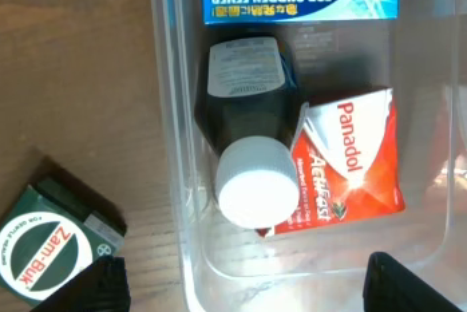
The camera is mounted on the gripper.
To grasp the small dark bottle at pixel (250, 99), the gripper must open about 4.0 centimeters.
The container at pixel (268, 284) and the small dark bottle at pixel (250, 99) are 15.6 centimeters apart.
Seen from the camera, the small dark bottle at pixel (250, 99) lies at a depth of 18.0 centimeters.
